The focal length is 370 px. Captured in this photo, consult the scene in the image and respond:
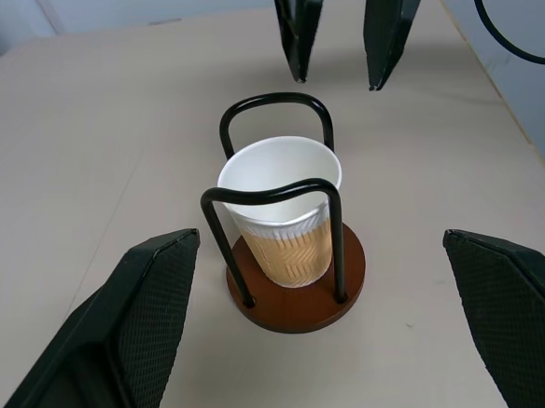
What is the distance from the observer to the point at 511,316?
72 millimetres

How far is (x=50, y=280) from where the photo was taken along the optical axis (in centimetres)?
30.6

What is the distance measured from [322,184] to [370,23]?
0.072 m

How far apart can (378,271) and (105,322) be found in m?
0.232

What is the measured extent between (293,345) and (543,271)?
7.69 inches

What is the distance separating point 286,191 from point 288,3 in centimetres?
7.3

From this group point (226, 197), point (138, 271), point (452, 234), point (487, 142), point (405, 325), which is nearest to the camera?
point (138, 271)

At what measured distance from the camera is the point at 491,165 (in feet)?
1.042

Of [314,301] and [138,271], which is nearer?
[138,271]

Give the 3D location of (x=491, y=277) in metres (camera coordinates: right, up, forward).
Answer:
(0.048, -0.016, 0.079)

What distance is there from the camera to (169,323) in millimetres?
80

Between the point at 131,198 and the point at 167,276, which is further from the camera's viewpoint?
the point at 131,198

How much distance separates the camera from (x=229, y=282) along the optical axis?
0.874 feet

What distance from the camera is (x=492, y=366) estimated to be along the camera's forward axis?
0.078m

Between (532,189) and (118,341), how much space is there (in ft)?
1.092

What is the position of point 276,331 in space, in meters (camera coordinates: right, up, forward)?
(0.003, -0.085, 0.245)

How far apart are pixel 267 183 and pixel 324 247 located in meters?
0.054

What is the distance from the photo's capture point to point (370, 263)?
0.271 metres

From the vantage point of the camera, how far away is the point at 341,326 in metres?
0.244

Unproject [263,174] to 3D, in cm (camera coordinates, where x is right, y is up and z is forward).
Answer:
(-0.5, 1.8, 23.4)

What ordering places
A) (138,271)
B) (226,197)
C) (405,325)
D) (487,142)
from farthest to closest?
1. (487,142)
2. (405,325)
3. (226,197)
4. (138,271)

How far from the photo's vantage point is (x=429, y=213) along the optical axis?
29.2cm

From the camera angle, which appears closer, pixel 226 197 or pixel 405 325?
pixel 226 197
